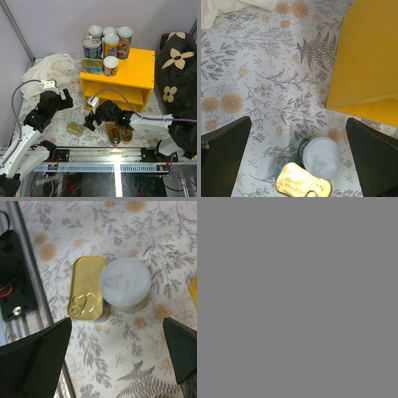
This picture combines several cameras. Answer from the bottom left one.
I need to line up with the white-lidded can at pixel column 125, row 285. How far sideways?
right: 0.9 centimeters

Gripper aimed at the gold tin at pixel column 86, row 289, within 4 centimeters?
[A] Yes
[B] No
[B]

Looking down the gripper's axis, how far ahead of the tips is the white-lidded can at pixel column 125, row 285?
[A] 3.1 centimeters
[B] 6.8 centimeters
[B]

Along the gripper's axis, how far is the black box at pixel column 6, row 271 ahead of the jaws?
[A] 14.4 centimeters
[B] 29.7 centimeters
[A]

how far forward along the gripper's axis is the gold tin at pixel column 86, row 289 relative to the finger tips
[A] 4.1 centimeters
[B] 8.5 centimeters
[B]

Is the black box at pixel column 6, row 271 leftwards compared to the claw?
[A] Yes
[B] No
[A]

